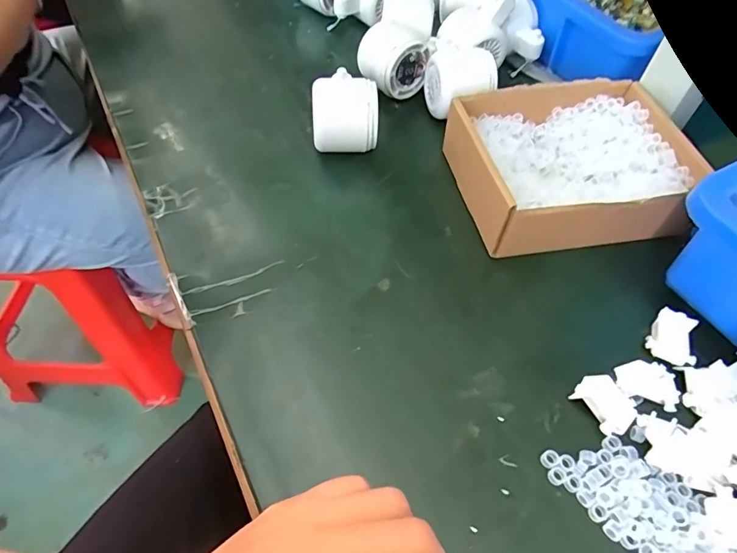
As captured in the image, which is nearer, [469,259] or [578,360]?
[578,360]

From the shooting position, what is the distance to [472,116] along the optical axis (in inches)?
15.81

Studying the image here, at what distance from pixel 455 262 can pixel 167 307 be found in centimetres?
78.6

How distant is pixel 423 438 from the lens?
0.271 meters

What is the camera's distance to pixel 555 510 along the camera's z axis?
250mm

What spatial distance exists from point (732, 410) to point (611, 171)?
19.7 cm

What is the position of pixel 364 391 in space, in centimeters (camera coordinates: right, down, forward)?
(-0.2, 7.0, 28.6)

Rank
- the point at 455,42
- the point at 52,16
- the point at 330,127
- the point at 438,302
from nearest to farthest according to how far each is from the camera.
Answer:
the point at 438,302
the point at 330,127
the point at 455,42
the point at 52,16

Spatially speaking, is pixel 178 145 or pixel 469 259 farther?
pixel 178 145

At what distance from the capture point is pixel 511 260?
35.4 cm

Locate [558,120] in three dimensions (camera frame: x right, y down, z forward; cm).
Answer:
(16.6, -13.7, 41.5)

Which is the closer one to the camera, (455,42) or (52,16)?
(455,42)

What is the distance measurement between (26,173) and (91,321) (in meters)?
0.427

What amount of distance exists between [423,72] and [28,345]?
1185 millimetres

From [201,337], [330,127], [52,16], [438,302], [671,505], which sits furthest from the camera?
[52,16]

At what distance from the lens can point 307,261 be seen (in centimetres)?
34.2

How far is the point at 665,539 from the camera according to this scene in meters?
0.238

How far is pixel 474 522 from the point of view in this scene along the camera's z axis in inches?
9.65

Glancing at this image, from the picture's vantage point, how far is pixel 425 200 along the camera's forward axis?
1.278 feet

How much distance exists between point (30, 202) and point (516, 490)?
0.630 metres

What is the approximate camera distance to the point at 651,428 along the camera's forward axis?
0.274 meters

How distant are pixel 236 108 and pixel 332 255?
208 millimetres

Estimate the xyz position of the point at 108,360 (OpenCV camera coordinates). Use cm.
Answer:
(-53.8, 17.3, 98.0)
